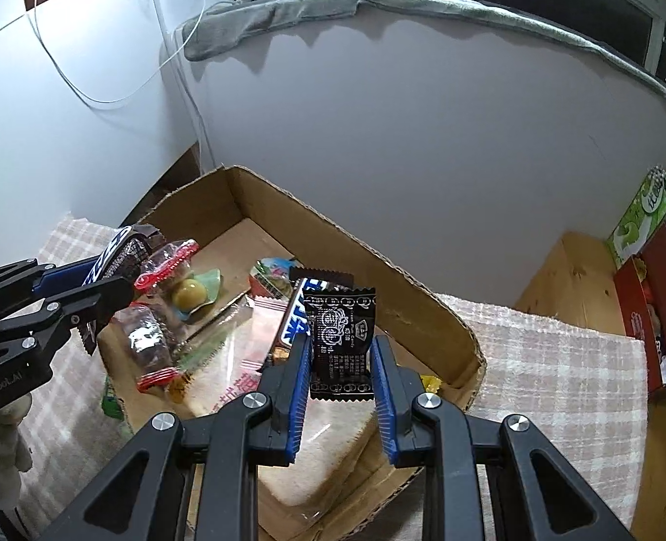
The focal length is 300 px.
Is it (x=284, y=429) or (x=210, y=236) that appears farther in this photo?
(x=210, y=236)

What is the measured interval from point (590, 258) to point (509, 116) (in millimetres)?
394

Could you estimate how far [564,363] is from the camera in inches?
6.94

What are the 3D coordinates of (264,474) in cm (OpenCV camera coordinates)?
(-3.6, 10.5, 12.6)

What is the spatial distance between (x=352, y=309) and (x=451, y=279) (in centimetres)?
80.1

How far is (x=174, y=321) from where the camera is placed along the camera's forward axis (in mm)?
208

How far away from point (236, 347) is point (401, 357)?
0.107m

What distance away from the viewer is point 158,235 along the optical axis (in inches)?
5.64

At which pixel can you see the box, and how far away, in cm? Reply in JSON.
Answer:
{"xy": [423, 310], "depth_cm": 16.5}

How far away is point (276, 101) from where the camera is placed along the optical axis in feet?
1.839

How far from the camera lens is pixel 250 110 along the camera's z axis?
59.3 cm

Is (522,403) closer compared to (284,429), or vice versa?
(284,429)

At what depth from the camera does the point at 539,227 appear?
1.954 feet

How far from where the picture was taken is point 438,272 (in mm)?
832

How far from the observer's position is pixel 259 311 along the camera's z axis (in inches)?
6.95

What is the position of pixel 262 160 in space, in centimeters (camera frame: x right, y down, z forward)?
(-17.8, -27.6, 70.5)

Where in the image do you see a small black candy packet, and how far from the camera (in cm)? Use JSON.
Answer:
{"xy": [343, 334], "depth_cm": 11.4}

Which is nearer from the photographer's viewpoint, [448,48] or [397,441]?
[397,441]

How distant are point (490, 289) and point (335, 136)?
62.4 centimetres
